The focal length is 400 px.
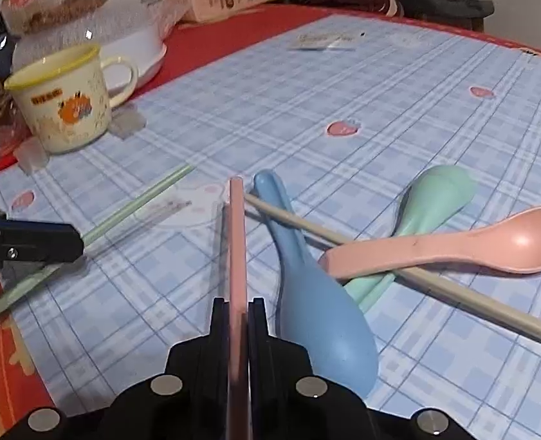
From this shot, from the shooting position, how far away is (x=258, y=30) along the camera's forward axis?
57.7 cm

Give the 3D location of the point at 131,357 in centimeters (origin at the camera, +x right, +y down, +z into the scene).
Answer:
(-6.5, 6.6, 17.3)

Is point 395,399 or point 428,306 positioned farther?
point 428,306

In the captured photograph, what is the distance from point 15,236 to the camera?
0.546 ft

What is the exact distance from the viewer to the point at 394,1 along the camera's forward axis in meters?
0.795

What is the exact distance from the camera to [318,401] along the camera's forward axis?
0.245 ft

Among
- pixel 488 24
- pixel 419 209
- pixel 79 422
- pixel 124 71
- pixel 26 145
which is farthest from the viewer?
pixel 488 24

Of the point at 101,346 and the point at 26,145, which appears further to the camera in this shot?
the point at 26,145

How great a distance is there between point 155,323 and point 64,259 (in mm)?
60

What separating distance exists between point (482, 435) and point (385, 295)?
0.083 metres

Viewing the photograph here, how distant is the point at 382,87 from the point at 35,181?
340mm

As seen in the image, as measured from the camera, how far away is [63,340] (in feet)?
0.598

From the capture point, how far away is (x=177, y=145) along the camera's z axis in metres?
0.322

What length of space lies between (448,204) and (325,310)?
101mm

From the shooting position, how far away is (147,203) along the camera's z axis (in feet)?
0.867

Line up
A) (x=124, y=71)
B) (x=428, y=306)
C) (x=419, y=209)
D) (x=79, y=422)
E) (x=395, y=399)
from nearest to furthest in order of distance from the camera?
(x=79, y=422) → (x=395, y=399) → (x=428, y=306) → (x=419, y=209) → (x=124, y=71)

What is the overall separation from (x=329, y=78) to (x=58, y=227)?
0.305 meters

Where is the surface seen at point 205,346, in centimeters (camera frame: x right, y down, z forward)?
(-1.6, 3.2, 9.4)

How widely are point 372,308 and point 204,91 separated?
0.310 m

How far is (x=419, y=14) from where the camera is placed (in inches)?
35.10

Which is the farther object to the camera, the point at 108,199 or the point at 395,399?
the point at 108,199

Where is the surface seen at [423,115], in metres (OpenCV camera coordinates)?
(0.130, -0.086, 0.309)

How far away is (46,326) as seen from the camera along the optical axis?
0.621 feet
